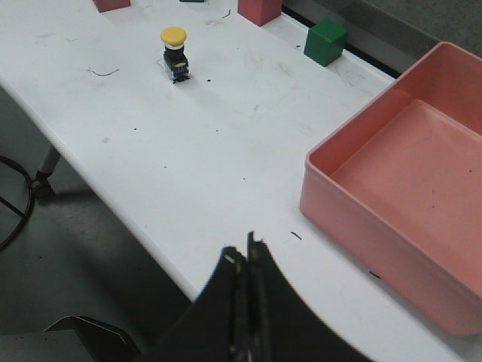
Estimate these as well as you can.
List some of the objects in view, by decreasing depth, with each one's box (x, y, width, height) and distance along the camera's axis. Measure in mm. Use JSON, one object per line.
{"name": "green block", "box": [304, 18, 44, 48], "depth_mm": 601}
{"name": "yellow push button", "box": [160, 27, 27, 20], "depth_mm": 540}
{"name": "pink plastic bin", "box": [300, 42, 182, 294], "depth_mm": 497}

